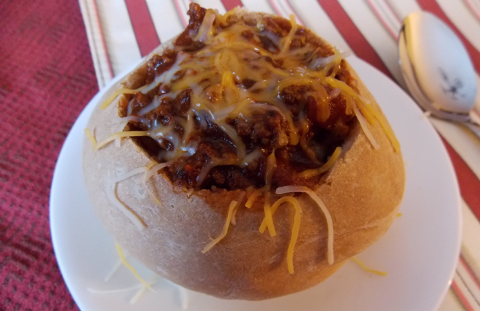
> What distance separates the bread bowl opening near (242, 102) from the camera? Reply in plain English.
Relative to the camera, the bread bowl opening near (242, 102) sits at a depth of 17.5 cm.
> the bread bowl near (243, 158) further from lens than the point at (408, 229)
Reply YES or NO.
NO.
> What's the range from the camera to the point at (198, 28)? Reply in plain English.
The point at (198, 28) is at a depth of 22.0 cm.
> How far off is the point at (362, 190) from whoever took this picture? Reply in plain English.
Looking through the camera, the point at (362, 190) is about 17.7 cm away.
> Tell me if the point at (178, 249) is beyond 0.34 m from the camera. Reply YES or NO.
NO.
